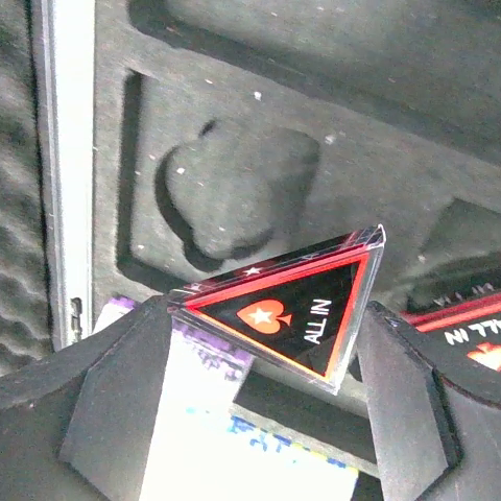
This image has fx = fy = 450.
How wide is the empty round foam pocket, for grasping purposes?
50 millimeters

